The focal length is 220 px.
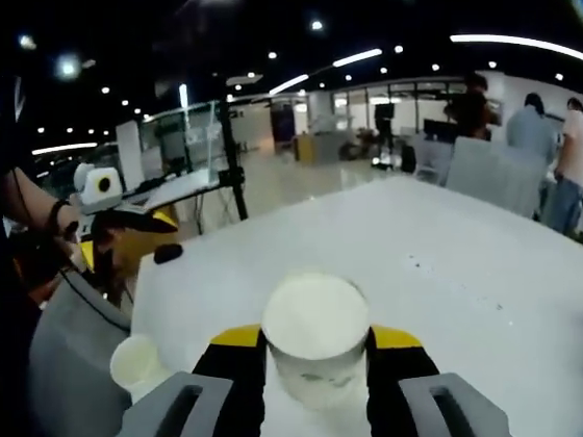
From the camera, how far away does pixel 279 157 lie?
6.35m

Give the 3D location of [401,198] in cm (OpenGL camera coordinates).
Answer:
(41.8, 8.2, -77.2)

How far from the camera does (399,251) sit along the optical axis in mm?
464

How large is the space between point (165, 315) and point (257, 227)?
1.290 ft

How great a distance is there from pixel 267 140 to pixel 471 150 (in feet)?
20.10

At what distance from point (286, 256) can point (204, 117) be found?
21.741ft

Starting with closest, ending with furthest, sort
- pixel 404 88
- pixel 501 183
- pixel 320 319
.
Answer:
pixel 320 319 → pixel 501 183 → pixel 404 88

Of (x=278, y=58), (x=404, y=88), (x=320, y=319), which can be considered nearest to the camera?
(x=320, y=319)

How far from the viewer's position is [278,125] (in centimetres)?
607.5

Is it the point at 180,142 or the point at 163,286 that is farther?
the point at 180,142

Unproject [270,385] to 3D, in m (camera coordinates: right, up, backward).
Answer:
(-0.034, -0.216, -0.227)

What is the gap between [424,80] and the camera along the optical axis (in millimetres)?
4243

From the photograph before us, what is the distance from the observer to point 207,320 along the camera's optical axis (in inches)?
13.65

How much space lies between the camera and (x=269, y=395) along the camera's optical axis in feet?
0.70

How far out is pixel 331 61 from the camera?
13.849 feet

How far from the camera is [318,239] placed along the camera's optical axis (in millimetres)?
566

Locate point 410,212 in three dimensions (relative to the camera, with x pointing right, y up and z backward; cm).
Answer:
(38.6, 2.3, -64.6)

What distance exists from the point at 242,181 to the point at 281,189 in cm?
315.3

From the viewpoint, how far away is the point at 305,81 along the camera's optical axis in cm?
557.8

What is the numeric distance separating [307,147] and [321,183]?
1799 millimetres

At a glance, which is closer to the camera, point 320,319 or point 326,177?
point 320,319

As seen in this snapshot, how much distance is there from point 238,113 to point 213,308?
664.4 centimetres

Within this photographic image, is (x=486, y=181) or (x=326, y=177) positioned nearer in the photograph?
(x=486, y=181)
